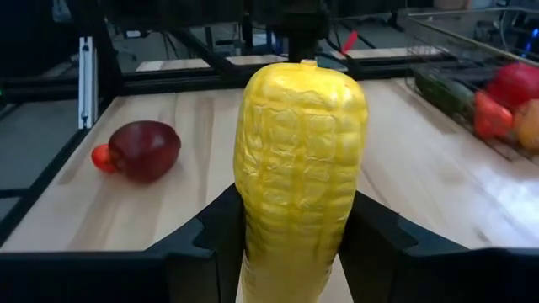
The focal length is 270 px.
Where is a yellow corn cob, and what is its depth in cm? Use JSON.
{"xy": [301, 172], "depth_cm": 7.2}
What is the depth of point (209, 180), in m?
0.323
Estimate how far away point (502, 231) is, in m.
0.257
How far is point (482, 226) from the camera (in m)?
0.262
